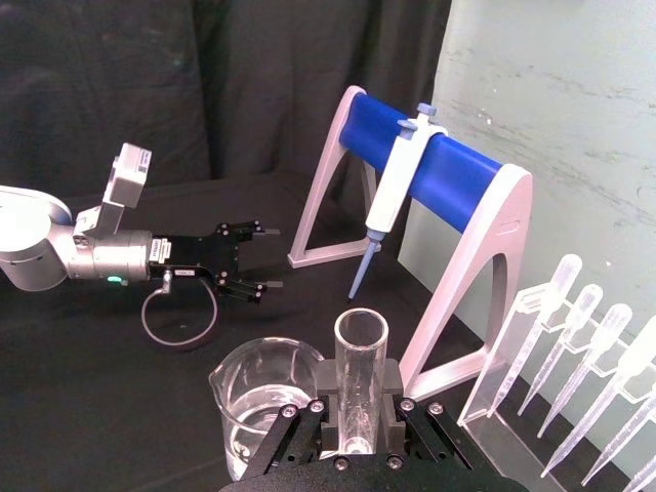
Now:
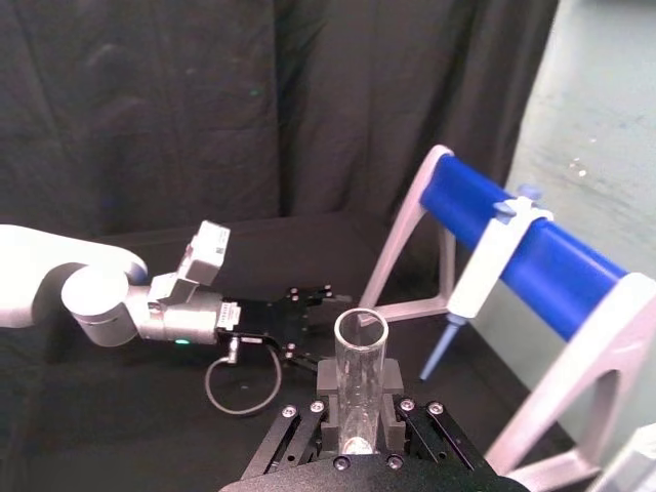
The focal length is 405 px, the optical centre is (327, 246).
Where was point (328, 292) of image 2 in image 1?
[257, 227]
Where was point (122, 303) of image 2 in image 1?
[46, 240]
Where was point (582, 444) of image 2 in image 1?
[488, 339]
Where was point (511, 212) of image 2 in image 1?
[413, 127]
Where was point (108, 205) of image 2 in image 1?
[23, 171]
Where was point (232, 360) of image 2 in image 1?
[166, 291]
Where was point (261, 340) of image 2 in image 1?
[194, 272]
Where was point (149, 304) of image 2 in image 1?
[75, 239]
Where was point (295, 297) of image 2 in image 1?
[225, 232]
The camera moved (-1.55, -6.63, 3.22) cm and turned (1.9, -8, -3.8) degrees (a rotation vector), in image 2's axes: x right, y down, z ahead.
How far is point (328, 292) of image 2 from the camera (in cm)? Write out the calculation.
Same point in image 1: (257, 227)
Lens distortion: small
Without the rotation = (257, 227) rotated by (-1.9, 8, 3.8) degrees = (315, 238)
Disparity in y = 238 - 292 = -54 px
Pixels from centre = 238 - 246 = -8 px
Depth = (focal length * move down - pixels from centre * move ahead) / disparity = (405 * (-6.63) - (-8) * 3.22) / (-54) = (-2685.15 - (-25.76)) / (-54) = -2659.39 / (-54) = 49.2 cm
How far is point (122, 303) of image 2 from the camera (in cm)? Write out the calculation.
Same point in image 1: (46, 240)
Lens distortion: small
Without the rotation = (46, 240) rotated by (-1.9, 8, 3.8) degrees = (123, 238)
Disparity in y = 238 - 303 = -65 px
Pixels from centre = 238 - 246 = -8 px
Depth = (focal length * move down - pixels from centre * move ahead) / disparity = (405 * (-6.63) - (-8) * 3.22) / (-65) = (-2685.15 - (-25.76)) / (-65) = -2659.39 / (-65) = 40.9 cm
